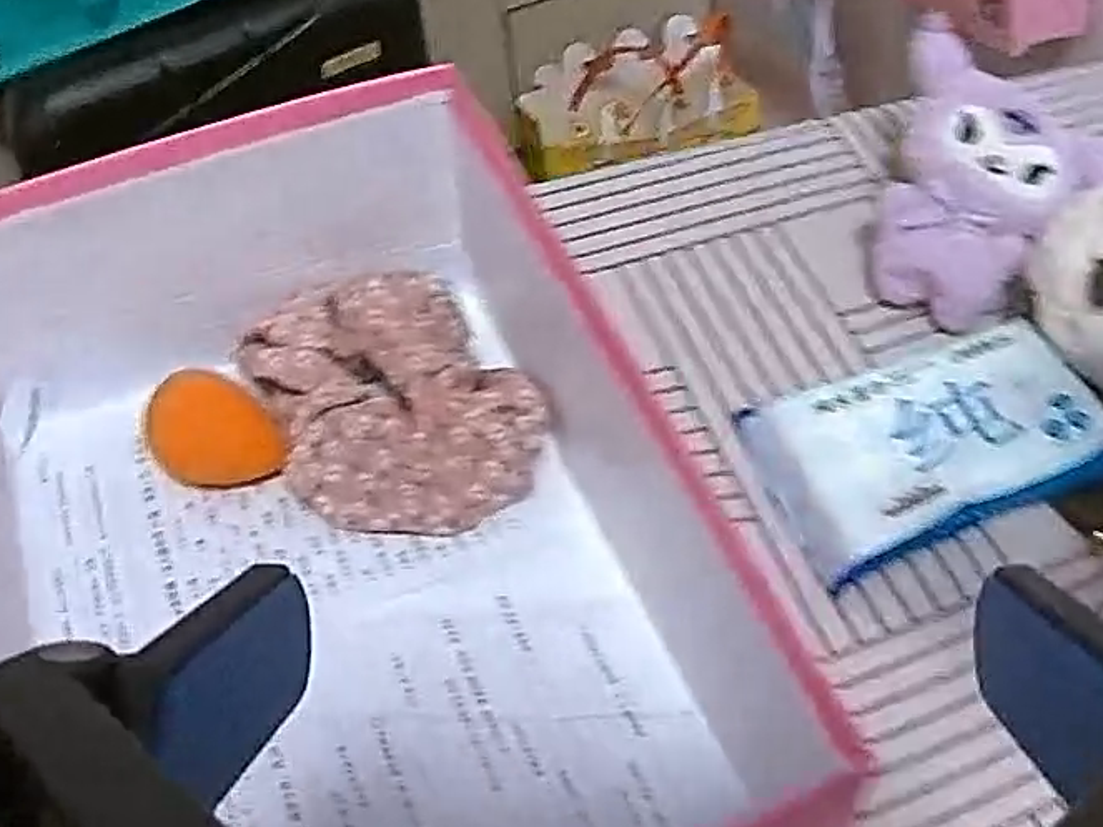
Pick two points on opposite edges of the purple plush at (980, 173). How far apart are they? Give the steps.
Physical size ~ 9.9 cm
Opposite edges: (902, 305), (1028, 95)
Size in the image = sqrt((1028 - 902)**2 + (305 - 95)**2) = 245 px
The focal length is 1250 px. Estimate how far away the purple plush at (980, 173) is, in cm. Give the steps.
Depth = focal length * physical size / size in the image = 1250 * 9.9 / 245 = 50.5 cm
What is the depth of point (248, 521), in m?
0.413
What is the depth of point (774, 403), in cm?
44.2
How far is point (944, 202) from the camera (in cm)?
47.0
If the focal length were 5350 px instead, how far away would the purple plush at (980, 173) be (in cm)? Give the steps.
Depth = focal length * physical size / size in the image = 5350 * 9.9 / 245 = 216.2 cm
